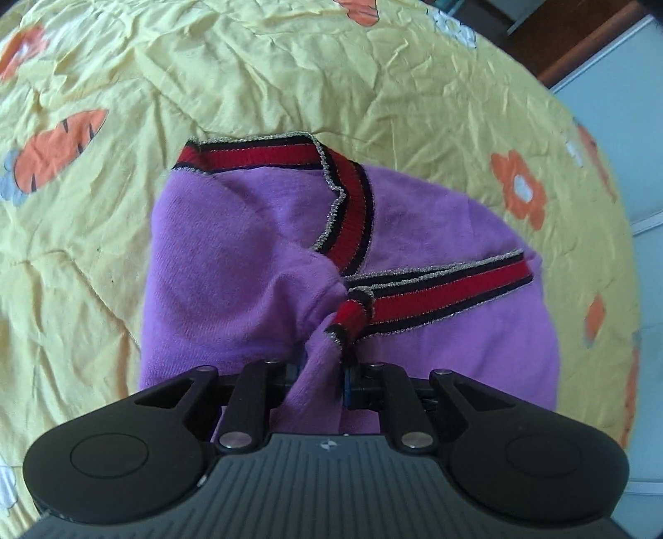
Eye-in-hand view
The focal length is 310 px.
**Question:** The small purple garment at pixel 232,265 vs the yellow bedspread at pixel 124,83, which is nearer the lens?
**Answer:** small purple garment

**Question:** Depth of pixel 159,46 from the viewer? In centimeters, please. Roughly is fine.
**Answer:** 17

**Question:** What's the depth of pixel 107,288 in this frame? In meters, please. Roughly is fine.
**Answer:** 0.14

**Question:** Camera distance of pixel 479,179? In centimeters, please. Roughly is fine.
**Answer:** 26

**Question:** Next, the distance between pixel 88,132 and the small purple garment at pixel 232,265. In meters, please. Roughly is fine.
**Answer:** 0.15

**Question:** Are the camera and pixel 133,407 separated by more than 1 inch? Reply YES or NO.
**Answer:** YES

